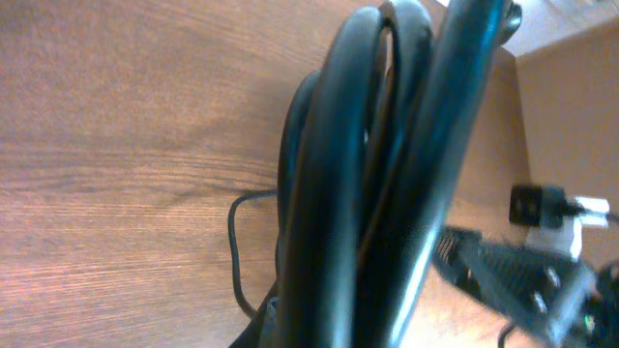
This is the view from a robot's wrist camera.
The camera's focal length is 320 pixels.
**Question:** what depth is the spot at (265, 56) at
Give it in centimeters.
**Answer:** approx. 37.1 centimeters

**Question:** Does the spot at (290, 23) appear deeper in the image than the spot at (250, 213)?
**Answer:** yes

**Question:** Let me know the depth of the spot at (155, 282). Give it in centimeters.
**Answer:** approx. 27.0 centimeters

